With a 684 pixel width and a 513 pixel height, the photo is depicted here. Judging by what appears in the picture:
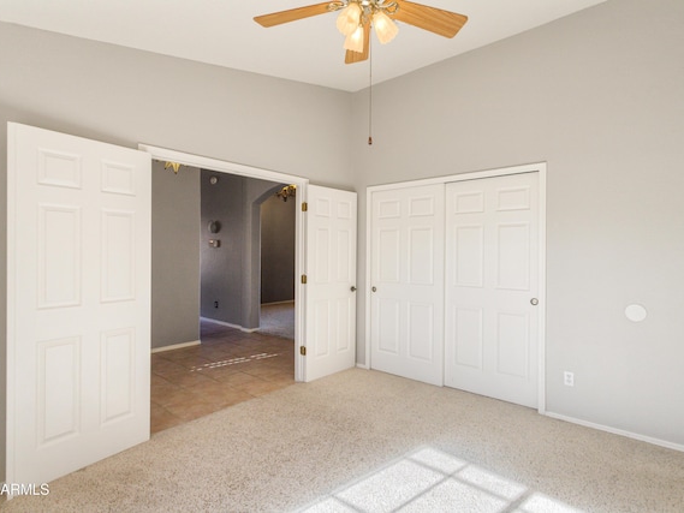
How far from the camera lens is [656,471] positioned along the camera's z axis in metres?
2.47

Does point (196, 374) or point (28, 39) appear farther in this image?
point (196, 374)

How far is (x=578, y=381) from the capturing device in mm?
3183

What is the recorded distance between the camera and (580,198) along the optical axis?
318 centimetres

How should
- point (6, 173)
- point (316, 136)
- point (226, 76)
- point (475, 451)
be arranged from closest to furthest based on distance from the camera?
point (6, 173)
point (475, 451)
point (226, 76)
point (316, 136)

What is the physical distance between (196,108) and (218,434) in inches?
106

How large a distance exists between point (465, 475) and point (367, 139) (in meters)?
3.60

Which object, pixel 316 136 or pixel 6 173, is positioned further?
pixel 316 136

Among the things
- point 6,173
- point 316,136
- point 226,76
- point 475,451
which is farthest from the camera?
point 316,136

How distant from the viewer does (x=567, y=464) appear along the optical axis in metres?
2.55

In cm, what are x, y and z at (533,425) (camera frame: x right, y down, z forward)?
(156, 138, 312)

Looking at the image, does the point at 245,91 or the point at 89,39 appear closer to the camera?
the point at 89,39

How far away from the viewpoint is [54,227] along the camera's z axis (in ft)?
7.79

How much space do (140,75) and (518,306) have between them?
3.71 metres

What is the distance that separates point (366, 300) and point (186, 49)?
309 centimetres

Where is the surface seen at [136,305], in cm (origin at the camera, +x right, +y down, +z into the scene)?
(-148, 35, 280)

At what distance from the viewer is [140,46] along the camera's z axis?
9.59ft

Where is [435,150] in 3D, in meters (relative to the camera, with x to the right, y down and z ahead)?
(0.99, -1.12, 4.08)

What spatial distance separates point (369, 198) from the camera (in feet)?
15.2

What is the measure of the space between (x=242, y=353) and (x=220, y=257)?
2.78 metres

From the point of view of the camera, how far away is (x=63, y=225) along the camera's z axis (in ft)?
7.91

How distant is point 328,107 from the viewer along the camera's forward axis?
180 inches

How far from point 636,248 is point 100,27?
4137mm
